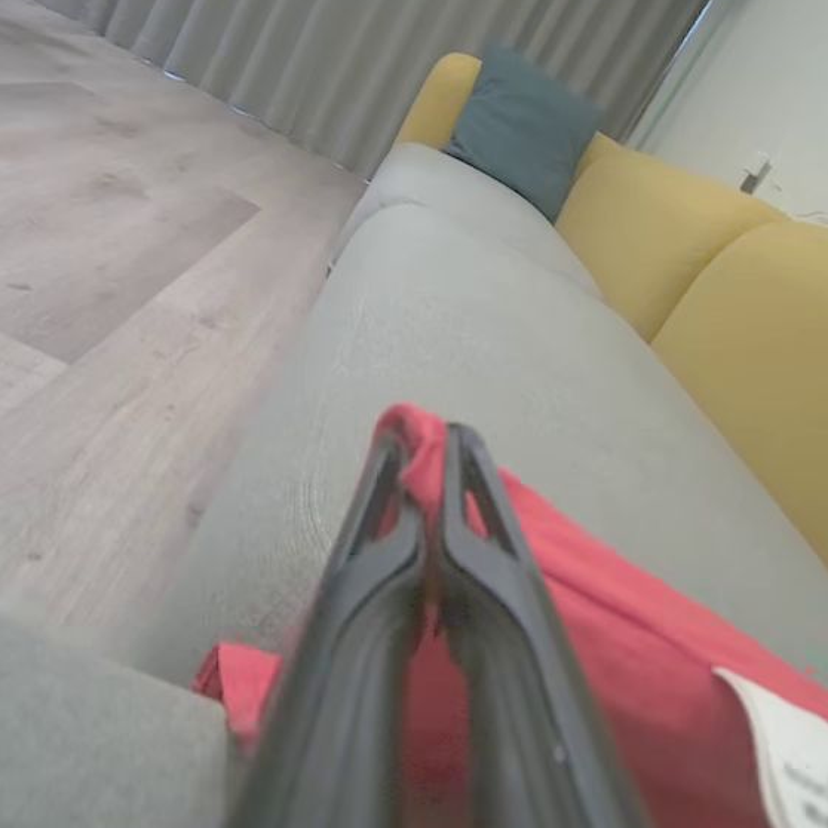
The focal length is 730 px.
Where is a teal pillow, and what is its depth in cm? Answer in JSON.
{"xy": [527, 120], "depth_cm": 242.8}
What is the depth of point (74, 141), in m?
1.780
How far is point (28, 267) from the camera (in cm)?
115.1
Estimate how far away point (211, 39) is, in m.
3.187
